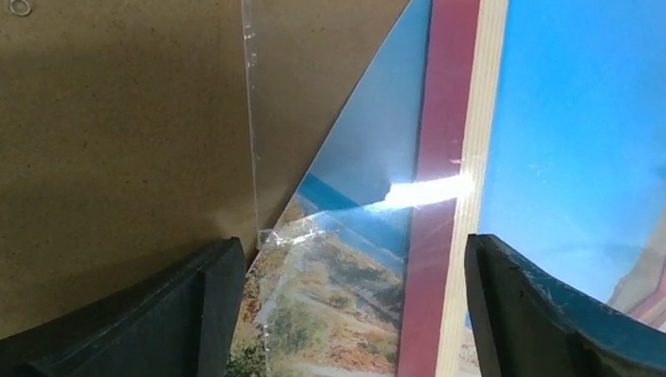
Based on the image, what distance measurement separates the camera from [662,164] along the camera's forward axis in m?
0.344

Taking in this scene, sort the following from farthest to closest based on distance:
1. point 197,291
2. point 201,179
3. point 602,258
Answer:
point 602,258
point 201,179
point 197,291

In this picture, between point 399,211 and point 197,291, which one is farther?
point 399,211

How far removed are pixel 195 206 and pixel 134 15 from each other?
5.1cm

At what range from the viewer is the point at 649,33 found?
0.894ft

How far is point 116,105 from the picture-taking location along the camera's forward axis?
0.413 ft

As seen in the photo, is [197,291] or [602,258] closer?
[197,291]

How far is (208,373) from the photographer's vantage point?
0.412 ft

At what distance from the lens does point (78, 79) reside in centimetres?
12.0

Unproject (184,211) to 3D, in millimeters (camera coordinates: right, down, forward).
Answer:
(-39, 6, 144)

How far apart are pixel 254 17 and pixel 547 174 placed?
7.07 inches

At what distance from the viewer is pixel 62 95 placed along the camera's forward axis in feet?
0.390

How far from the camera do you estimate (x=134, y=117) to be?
12.9 cm

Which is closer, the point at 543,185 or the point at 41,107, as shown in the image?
the point at 41,107

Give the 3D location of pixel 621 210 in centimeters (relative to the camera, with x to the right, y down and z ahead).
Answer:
(18.6, 1.4, 32.6)

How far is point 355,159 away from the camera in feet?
0.570

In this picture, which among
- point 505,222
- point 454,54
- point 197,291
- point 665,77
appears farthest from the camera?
point 665,77

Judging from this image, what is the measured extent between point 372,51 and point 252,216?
6.2cm

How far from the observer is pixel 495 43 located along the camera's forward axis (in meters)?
0.167

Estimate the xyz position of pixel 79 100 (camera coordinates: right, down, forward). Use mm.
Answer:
(-56, -20, 121)

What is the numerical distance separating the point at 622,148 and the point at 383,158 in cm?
19.9

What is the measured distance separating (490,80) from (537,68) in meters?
0.063

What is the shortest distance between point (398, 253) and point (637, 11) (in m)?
0.186
